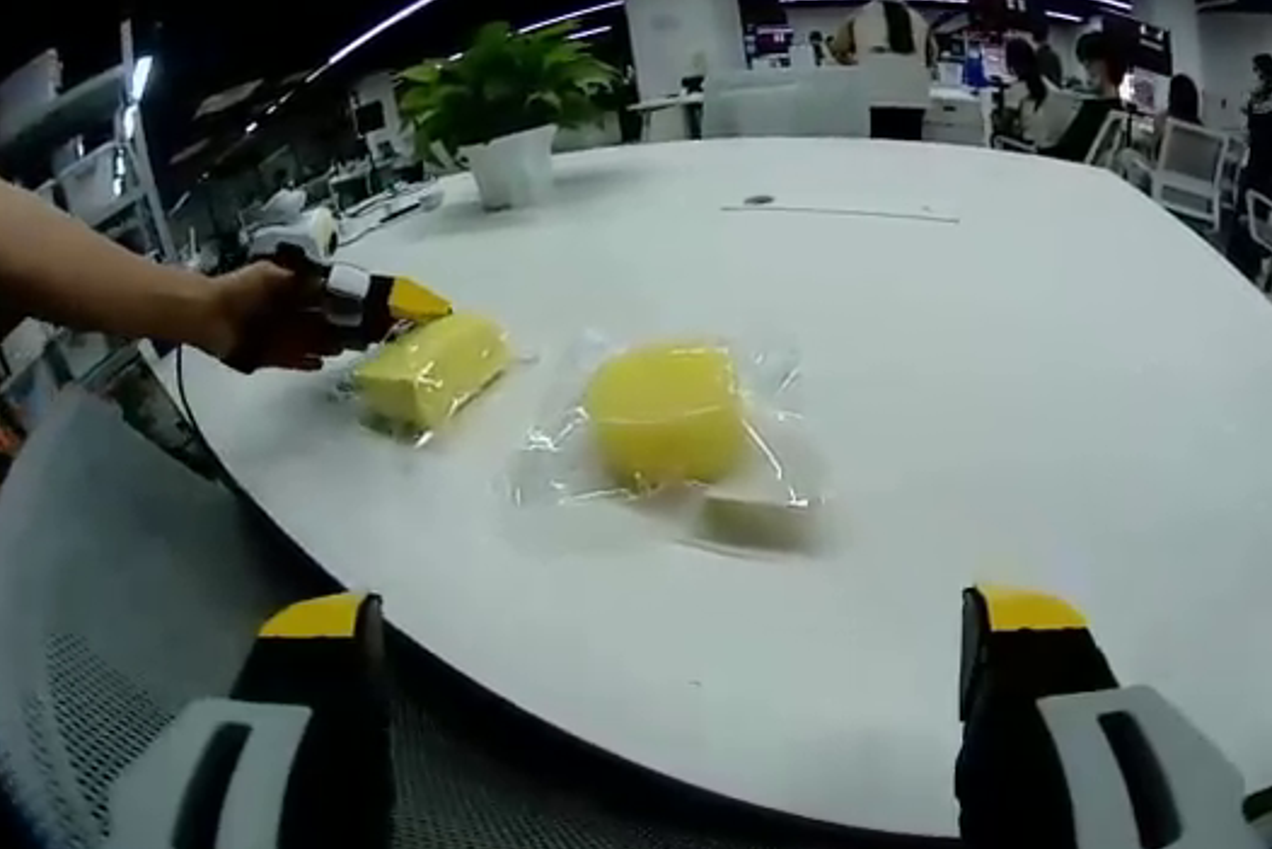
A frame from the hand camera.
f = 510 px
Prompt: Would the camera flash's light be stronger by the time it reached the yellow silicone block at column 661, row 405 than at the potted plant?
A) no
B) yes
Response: B

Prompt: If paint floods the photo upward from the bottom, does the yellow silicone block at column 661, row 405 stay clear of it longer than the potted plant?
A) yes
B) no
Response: B

